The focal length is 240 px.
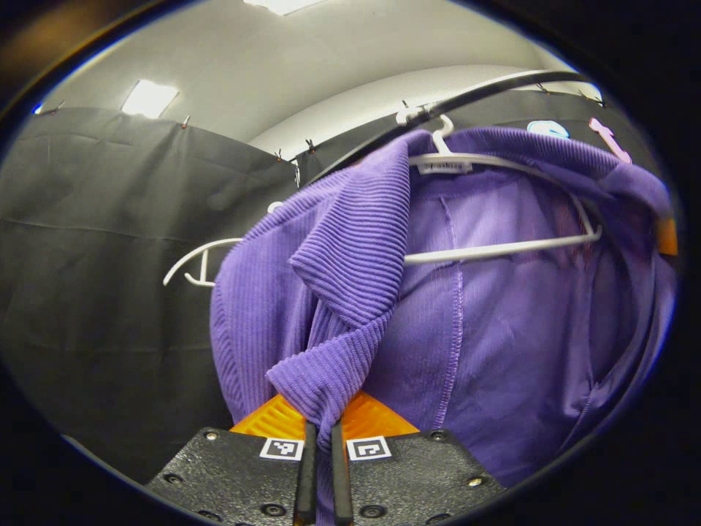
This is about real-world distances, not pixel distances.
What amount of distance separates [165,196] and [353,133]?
2.798 feet

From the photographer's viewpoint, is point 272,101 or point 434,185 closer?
point 434,185

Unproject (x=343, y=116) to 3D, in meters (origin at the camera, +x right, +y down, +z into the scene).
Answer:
(-0.023, -1.528, 1.757)

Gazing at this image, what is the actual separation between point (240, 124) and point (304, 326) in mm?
2796

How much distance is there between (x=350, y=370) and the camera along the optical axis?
0.10 metres

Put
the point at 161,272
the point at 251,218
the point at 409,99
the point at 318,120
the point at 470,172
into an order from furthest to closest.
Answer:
the point at 318,120 → the point at 409,99 → the point at 251,218 → the point at 161,272 → the point at 470,172

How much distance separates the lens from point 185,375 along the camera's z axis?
0.48 m

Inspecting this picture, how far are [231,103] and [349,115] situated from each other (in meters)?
1.24

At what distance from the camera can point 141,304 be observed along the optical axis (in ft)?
1.47

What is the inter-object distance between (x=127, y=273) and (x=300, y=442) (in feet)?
2.33

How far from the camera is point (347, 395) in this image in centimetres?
9.1

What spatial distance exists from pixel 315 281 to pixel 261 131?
9.318 feet

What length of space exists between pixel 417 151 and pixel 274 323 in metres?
0.18

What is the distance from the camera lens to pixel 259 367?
0.374ft

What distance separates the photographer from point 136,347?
1.293 ft

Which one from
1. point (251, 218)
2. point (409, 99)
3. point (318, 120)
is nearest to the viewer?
point (251, 218)

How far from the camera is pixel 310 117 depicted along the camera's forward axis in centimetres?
193.5

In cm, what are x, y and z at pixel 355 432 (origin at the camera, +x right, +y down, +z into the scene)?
(0.5, 8.0, 7.3)

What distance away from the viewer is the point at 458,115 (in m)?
0.67

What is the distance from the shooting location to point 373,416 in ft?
0.29

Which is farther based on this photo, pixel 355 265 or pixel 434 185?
pixel 434 185

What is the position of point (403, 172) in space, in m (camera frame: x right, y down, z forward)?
(0.034, -0.062, 0.131)

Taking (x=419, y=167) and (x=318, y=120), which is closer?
(x=419, y=167)
